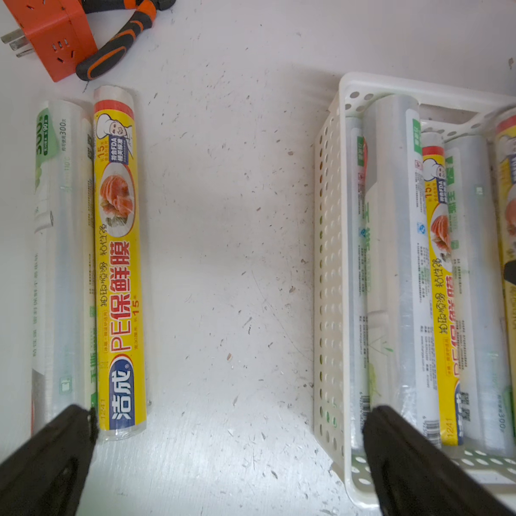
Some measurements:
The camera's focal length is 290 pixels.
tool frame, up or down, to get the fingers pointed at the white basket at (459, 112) up
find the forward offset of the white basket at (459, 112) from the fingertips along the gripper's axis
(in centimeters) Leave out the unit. 28.1
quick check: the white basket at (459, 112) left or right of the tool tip right
